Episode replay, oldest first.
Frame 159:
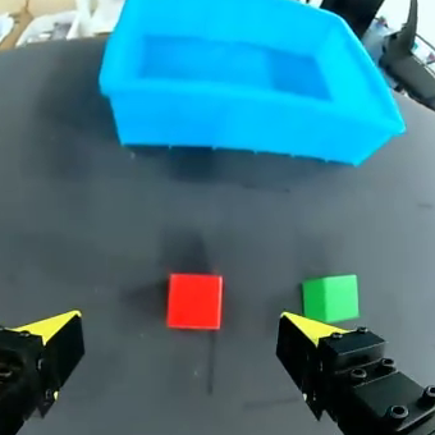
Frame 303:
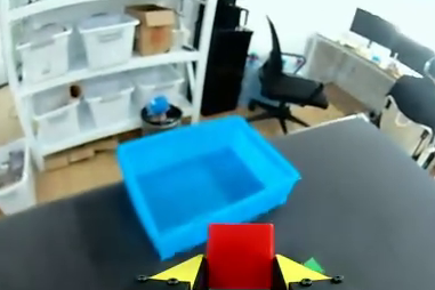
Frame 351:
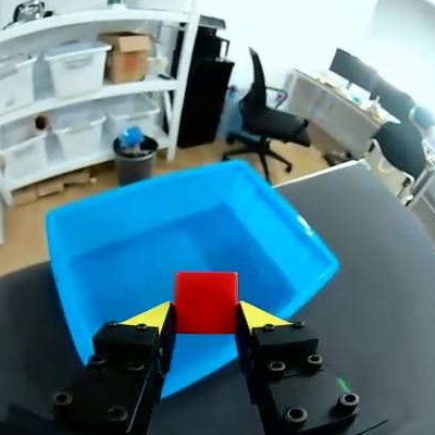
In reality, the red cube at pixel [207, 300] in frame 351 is 0.032 metres wide.
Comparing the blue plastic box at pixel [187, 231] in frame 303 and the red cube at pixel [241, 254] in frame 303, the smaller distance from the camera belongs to the red cube.
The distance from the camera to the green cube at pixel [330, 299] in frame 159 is 0.150 metres.
